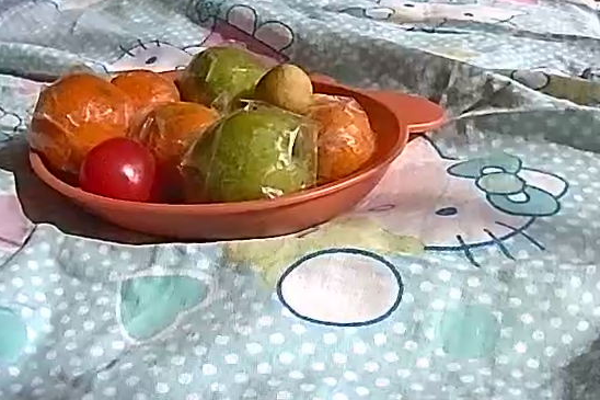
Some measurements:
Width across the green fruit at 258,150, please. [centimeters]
4.0cm
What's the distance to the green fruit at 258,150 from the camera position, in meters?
0.206m
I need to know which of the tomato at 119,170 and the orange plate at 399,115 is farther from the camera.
the orange plate
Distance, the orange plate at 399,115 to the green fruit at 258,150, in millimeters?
81mm
